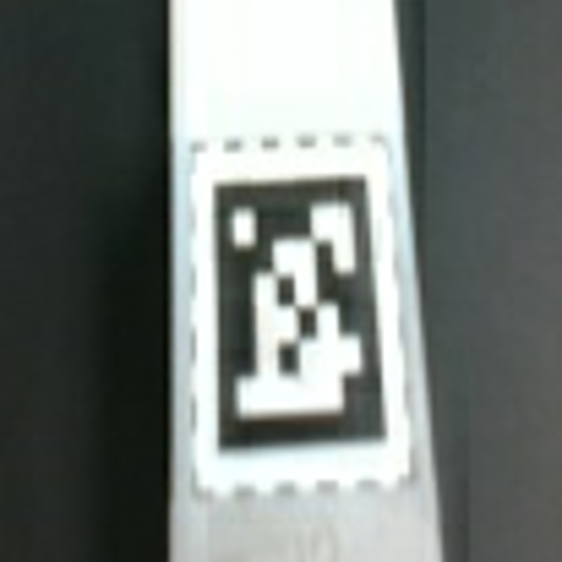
measured depth of the surface at (68, 46): 14.7 cm
measured depth of the surface at (324, 111): 11.1 cm
more distant: the surface at (264, 308) or the surface at (100, 379): the surface at (100, 379)
Distance (the surface at (144, 357), the surface at (324, 111)): 4.0 cm
true distance the surface at (362, 199) to the surface at (100, 379): 4.7 cm
direct distance the surface at (199, 466)–the surface at (68, 46): 6.5 cm
the surface at (199, 466) camera range: 9.9 cm
the surface at (362, 199) vs the surface at (144, 357) closest: the surface at (362, 199)
